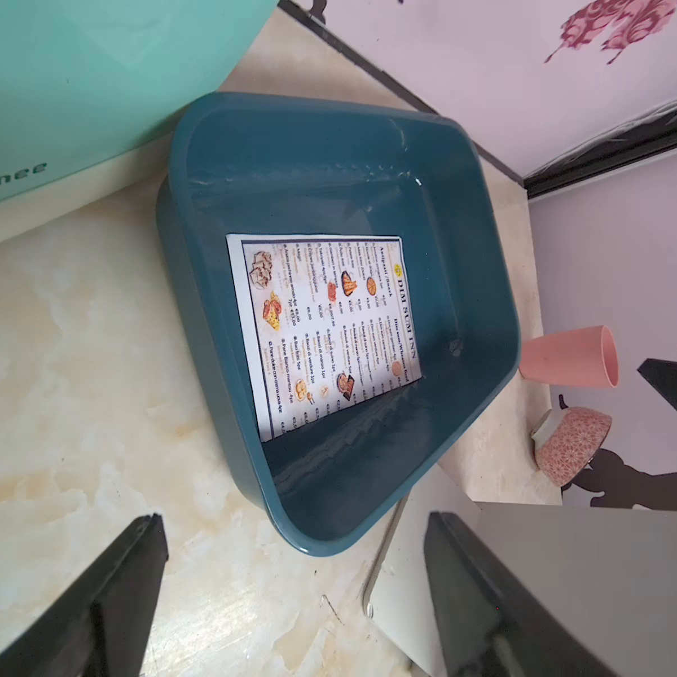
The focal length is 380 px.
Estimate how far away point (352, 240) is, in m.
0.348
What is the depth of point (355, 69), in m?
0.398
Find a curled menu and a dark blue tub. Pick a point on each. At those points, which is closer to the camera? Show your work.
Curled menu: at (323, 299), depth ~ 31.8 cm
Dark blue tub: at (282, 165), depth ~ 28.6 cm
Compare the depths: 28.6 < 31.8
Answer: dark blue tub
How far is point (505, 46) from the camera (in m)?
0.439
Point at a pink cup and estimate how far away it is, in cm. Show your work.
Location: (567, 358)
Edges: (569, 331), (569, 385)
Apparent size = 385 - 331 = 54 px
True size ~ 7.0 cm
Depth = focal length * true size / apparent size = 380 * 7.0 / 54 = 49.3 cm
